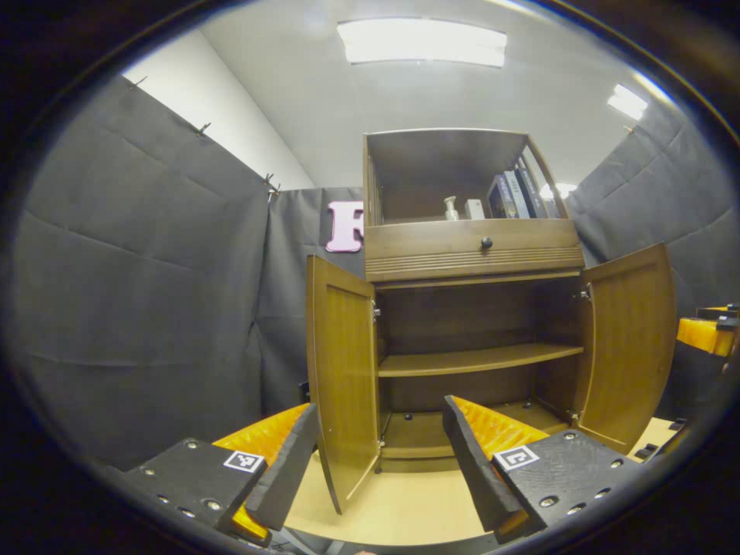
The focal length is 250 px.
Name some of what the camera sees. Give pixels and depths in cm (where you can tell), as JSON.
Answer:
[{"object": "dark round knob", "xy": [486, 243], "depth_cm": 54.6}, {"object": "bare shelf", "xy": [477, 358]}, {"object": "small pump bottle", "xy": [451, 208], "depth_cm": 87.0}]

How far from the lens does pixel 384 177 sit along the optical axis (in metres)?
1.015

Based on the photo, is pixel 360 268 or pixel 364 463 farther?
pixel 360 268

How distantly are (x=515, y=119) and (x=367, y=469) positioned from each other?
10.378 ft

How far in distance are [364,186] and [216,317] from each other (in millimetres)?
804

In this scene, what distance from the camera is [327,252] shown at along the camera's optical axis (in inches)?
50.13

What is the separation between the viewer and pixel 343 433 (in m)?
0.346

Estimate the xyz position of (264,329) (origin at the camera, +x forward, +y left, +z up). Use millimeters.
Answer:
(1092, 514, -283)

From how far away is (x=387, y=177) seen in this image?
1015 mm

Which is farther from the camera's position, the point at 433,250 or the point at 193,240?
the point at 193,240

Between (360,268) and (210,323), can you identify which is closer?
(210,323)

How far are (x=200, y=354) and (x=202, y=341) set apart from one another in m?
0.063

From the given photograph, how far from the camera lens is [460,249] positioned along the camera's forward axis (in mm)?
573

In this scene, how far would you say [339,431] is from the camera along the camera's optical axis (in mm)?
335

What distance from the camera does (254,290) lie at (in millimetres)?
1110

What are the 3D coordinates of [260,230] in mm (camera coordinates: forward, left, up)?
(1267, 612, 303)

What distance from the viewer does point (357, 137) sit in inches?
92.85

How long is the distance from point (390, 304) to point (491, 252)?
1.444 feet
